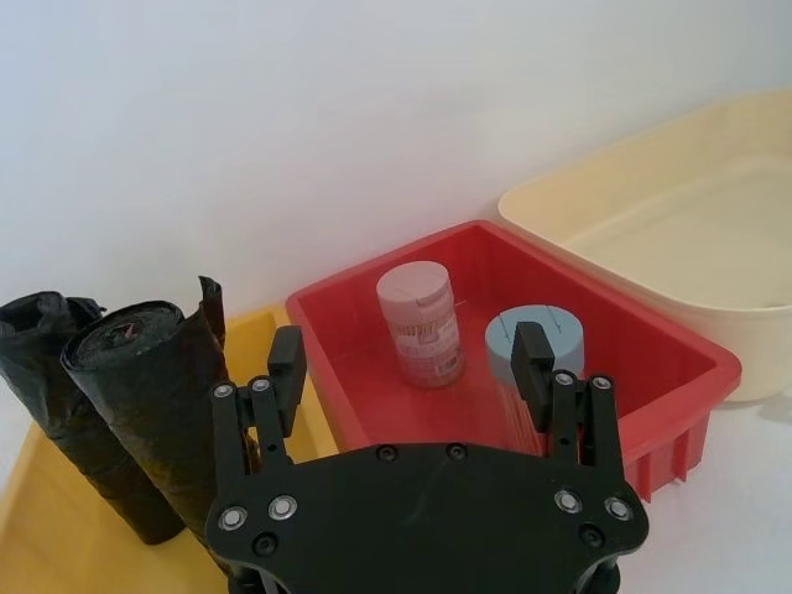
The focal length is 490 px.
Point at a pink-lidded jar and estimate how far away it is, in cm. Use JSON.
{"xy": [420, 322], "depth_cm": 33.5}
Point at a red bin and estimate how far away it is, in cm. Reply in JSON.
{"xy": [682, 413], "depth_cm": 22.3}
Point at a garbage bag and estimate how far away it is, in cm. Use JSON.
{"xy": [36, 366], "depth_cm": 22.8}
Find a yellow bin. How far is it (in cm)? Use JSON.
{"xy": [50, 545], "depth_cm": 27.9}
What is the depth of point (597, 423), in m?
0.138
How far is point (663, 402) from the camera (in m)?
0.230
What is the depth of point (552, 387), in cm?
14.9
